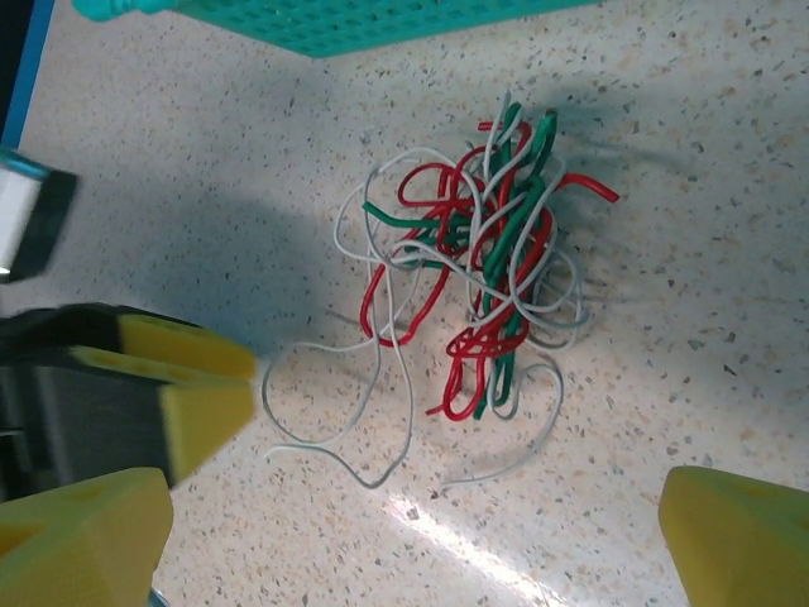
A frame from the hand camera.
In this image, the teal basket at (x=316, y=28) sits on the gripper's left.
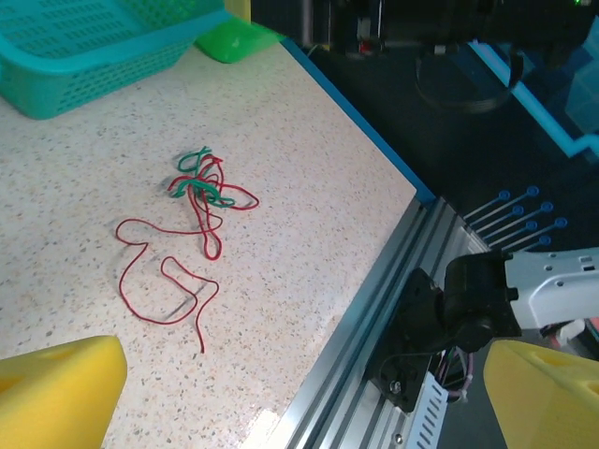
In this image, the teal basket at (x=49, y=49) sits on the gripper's left.
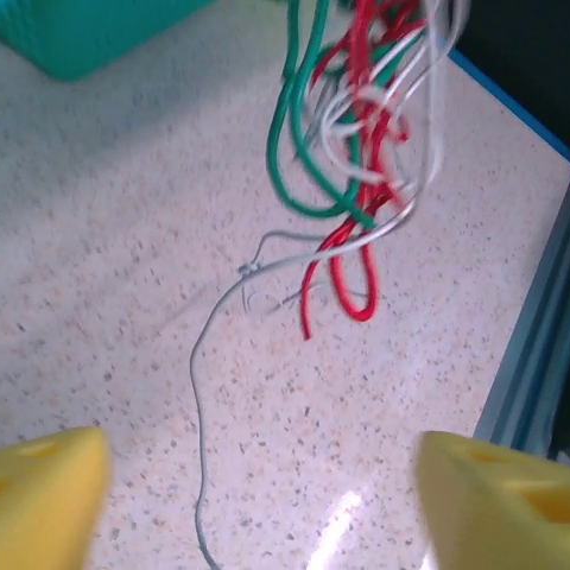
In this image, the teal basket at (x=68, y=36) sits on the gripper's left.
